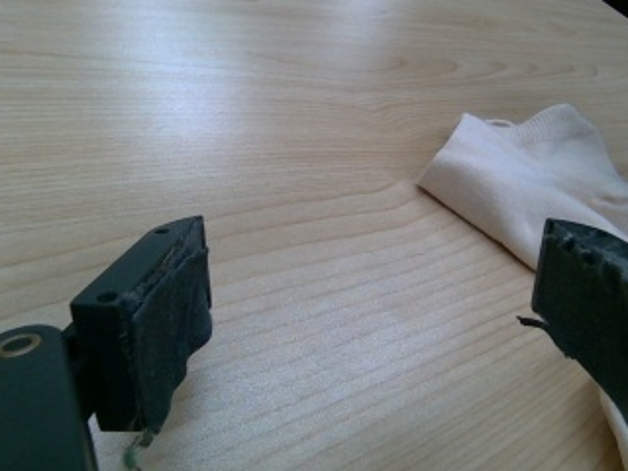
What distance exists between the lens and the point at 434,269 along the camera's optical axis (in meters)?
0.154

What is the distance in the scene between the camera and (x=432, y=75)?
9.92 inches

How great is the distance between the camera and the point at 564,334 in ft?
0.278

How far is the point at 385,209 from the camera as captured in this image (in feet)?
0.548

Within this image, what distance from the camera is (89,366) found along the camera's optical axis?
0.215 ft

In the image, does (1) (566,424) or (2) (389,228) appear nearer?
(1) (566,424)

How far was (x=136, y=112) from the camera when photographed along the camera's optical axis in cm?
16.3

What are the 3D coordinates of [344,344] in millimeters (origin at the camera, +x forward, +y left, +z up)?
(126, -9, -32)

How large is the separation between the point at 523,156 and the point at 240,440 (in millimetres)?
165

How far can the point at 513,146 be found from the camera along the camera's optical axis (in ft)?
0.630

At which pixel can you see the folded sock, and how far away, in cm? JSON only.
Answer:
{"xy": [526, 181], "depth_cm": 17.4}

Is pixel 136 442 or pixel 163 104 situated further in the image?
pixel 163 104

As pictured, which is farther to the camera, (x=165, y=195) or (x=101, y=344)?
(x=165, y=195)

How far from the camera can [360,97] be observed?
214 mm

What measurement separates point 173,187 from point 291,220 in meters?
0.041

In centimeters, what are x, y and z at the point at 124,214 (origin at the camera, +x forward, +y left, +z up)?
(13.3, 5.8, 0.6)

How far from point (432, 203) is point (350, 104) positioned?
66 mm

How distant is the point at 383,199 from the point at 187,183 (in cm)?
7.5
